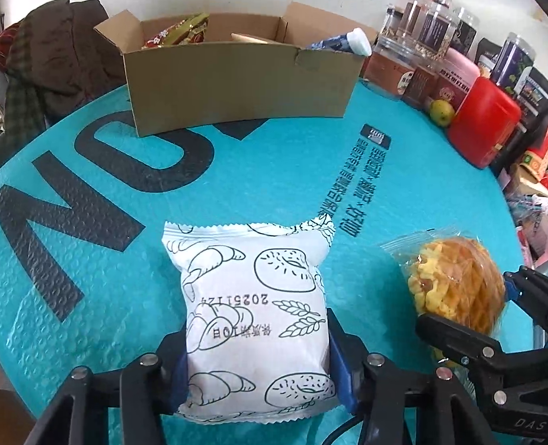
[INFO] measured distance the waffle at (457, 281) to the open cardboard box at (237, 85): 219 millimetres.
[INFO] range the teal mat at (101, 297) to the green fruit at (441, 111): 530 millimetres.
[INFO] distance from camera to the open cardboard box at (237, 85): 191 millimetres.
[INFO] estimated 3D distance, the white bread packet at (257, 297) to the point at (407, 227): 159 millimetres.
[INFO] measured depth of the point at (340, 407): 99 millimetres.
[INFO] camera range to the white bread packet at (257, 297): 82 millimetres.
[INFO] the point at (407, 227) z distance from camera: 185 millimetres.
